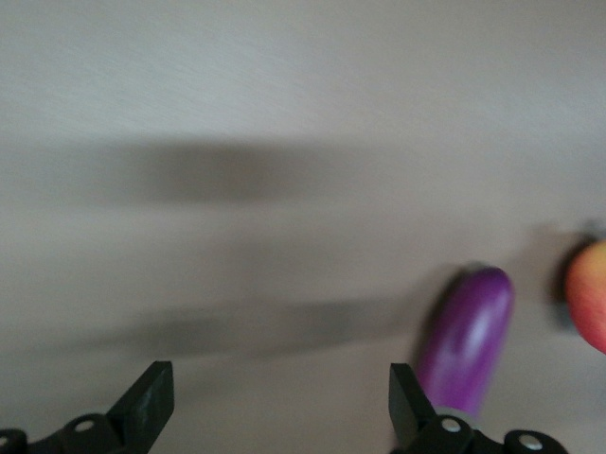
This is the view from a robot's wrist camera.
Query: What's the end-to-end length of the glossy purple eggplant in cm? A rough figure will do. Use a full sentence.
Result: Measured end to end, the glossy purple eggplant is approximately 8 cm.
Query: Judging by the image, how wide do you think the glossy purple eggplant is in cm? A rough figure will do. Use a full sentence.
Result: The real-world width of the glossy purple eggplant is close to 4 cm.
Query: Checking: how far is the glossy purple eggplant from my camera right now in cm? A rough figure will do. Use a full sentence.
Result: The glossy purple eggplant appears at a camera distance of 20 cm.
